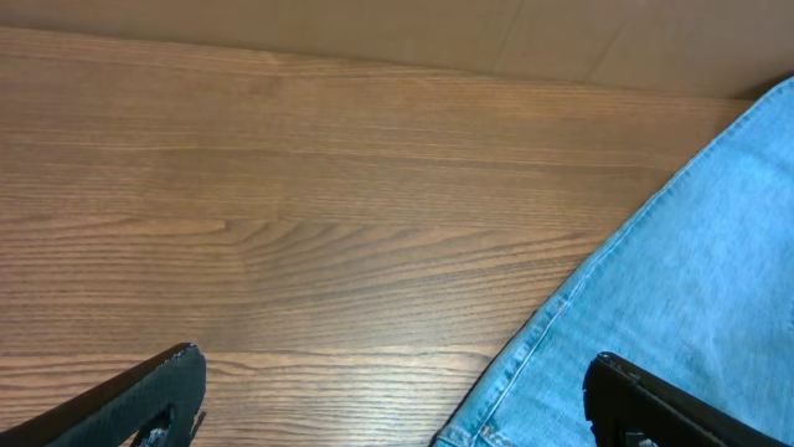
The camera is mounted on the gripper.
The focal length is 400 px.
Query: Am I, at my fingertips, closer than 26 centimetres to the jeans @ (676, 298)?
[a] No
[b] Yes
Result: [a]
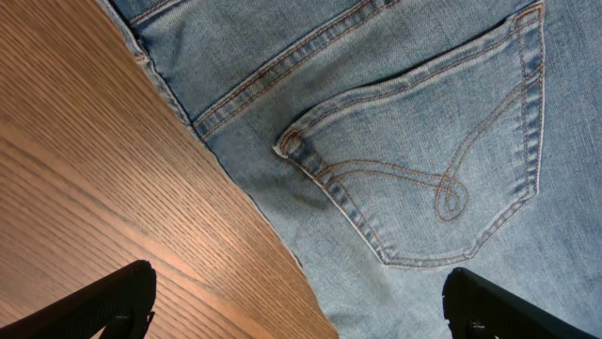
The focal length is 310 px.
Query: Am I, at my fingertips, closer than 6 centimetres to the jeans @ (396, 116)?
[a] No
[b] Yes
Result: [a]
